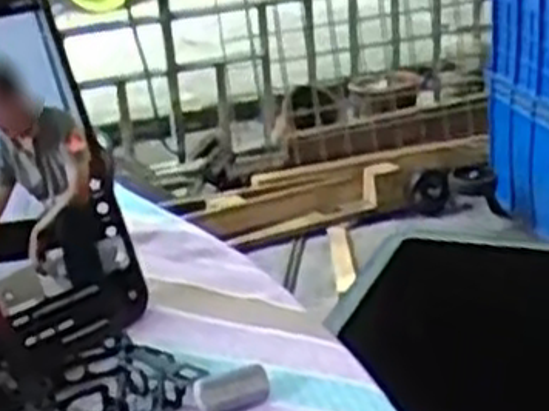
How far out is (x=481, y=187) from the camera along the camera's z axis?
8.121ft

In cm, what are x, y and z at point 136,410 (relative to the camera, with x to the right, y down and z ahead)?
(-5.5, 8.2, 43.4)

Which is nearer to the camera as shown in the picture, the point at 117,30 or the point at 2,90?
the point at 2,90

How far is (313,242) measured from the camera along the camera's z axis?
2.569 m

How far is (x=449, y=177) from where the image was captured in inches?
98.49

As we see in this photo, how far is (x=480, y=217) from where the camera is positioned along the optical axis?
262.6 cm

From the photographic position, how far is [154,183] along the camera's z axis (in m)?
2.889

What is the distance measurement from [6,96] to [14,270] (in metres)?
0.078

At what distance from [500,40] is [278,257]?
755mm

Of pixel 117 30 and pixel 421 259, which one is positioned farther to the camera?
pixel 117 30

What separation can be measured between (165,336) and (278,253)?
2091mm

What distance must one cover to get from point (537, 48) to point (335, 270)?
0.680 m

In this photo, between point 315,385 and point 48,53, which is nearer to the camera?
point 315,385

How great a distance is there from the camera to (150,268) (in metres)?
0.544

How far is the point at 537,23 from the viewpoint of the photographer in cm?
238.5

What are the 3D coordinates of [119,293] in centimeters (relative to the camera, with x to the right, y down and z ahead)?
(-7.1, 4.0, 49.8)

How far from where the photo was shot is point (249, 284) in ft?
1.766

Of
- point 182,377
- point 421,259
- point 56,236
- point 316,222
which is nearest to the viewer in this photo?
point 182,377

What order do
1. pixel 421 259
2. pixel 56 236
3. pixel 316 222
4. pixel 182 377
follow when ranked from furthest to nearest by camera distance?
pixel 316 222
pixel 421 259
pixel 56 236
pixel 182 377

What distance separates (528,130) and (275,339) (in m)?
2.041

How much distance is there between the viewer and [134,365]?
451 mm

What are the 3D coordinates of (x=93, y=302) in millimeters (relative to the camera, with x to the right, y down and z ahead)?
(-81, 44, 489)

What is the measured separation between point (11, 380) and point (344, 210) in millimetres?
2170
